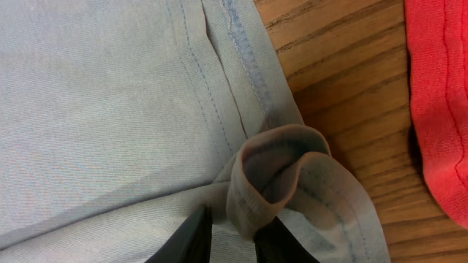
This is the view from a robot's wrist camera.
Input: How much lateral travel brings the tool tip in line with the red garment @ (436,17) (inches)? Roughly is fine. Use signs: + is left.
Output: -3
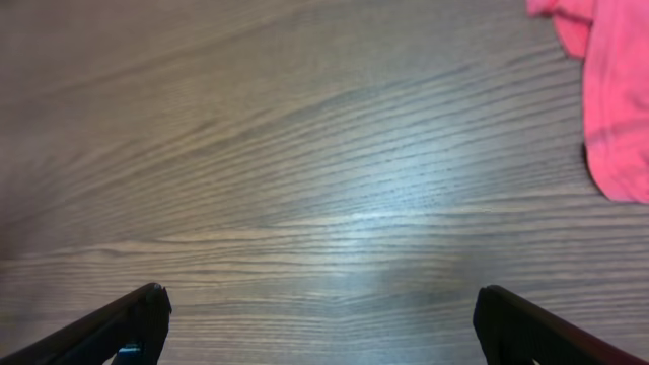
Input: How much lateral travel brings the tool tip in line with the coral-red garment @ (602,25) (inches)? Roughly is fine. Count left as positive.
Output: -9
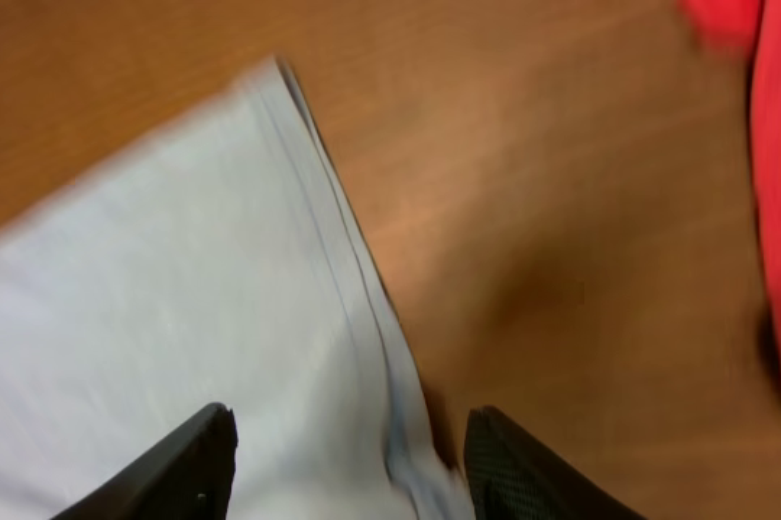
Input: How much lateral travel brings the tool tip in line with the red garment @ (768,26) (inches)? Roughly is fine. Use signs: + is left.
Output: -4
